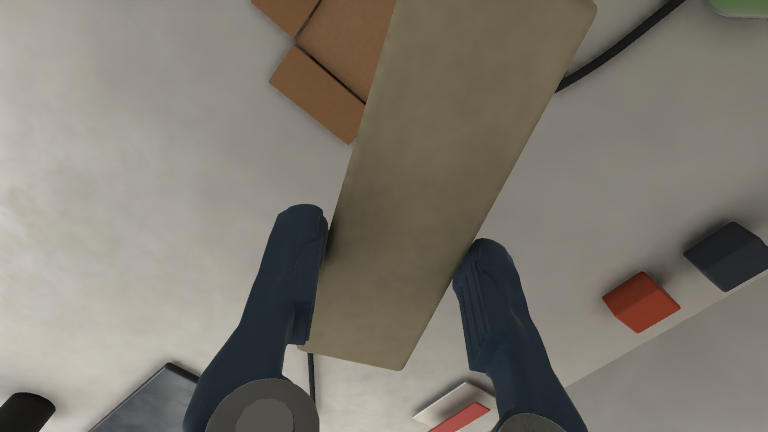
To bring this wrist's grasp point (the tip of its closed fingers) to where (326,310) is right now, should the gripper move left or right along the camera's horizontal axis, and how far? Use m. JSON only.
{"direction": "left", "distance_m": 0.024}

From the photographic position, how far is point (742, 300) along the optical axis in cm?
142.3

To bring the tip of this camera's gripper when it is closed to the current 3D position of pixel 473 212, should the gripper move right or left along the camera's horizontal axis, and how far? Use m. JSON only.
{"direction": "right", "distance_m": 0.024}

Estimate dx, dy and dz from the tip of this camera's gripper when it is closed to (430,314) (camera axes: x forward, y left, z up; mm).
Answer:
(8, -14, -24)

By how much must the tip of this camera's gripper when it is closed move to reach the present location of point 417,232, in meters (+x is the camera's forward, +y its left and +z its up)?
(-0.010, -0.007, 0.007)

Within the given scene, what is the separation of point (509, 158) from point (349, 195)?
0.047m

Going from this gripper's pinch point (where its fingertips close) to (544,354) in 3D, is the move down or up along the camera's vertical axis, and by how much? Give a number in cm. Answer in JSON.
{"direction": "down", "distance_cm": 2.2}

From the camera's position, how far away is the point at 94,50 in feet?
1.208

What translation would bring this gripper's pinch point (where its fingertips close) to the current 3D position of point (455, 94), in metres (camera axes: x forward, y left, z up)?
(-0.031, -0.015, 0.043)

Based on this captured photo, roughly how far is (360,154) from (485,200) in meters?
0.040

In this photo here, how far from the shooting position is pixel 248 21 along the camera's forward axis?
1.161ft

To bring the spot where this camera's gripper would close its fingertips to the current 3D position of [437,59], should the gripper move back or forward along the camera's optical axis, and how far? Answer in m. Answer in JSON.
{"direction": "back", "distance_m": 0.035}

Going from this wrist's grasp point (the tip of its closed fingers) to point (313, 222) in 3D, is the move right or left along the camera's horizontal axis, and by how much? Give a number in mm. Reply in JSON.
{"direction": "left", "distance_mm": 24}

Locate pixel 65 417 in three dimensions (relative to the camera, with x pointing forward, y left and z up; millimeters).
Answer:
(726, 650, -411)

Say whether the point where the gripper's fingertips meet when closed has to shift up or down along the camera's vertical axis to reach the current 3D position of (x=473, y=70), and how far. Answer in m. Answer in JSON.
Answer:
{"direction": "up", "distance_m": 0.048}

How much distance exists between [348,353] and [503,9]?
0.411 feet

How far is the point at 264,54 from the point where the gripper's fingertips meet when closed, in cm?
33.1

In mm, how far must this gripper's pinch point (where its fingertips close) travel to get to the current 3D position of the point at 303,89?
309

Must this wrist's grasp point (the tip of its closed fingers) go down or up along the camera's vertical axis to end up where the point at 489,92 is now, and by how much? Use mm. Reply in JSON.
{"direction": "up", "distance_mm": 43}

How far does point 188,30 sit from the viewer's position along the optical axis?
0.358 m
